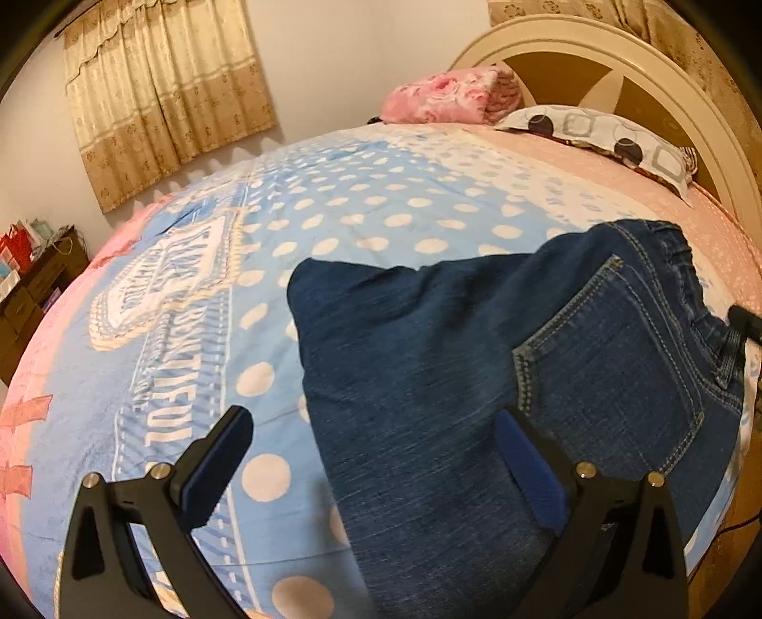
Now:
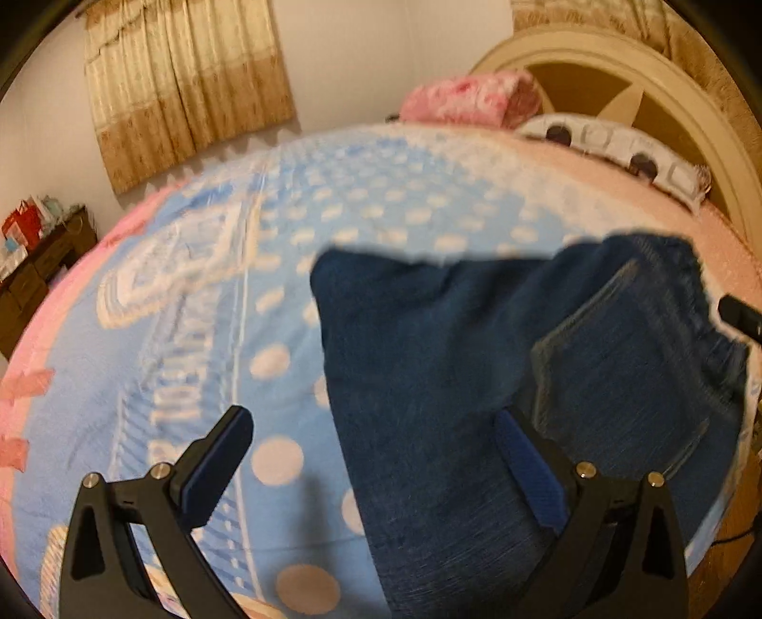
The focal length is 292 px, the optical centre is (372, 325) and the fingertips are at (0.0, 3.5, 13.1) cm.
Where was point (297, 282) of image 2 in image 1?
[280, 296]
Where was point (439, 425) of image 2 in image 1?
[417, 439]
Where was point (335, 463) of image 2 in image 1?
[319, 478]
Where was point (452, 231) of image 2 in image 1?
[432, 232]
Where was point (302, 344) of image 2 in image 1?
[285, 359]
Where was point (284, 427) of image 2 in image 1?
[270, 444]
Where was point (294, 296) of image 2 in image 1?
[277, 311]
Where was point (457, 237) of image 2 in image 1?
[438, 238]
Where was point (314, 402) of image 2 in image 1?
[297, 418]
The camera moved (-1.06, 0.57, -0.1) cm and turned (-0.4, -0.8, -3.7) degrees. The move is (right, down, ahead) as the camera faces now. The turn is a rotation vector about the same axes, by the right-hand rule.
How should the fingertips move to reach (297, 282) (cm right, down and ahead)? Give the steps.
In image 1: (280, 296)
Lens distortion: too large to triangulate
Depth by eye ≈ 26.2 cm
Right of the camera ≈ -6.9 cm
Down from the camera ≈ -4.0 cm
Offset = (right, down, depth) - fingertips = (-6.9, -4.0, 26.2) - (0.0, 3.5, 13.1) = (-6.9, -7.5, 13.1) cm
Would the fingertips close on that exact spot? no
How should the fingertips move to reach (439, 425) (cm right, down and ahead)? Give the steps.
In image 1: (417, 439)
Lens distortion: too large to triangulate
Depth by eye ≈ 11.3 cm
Right of the camera ≈ 2.8 cm
Down from the camera ≈ 4.1 cm
Offset = (right, down, depth) - fingertips = (2.8, 4.1, 11.3) - (0.0, 3.5, 13.1) = (2.8, 0.6, -1.8) cm
Would the fingertips close on that exact spot? maybe
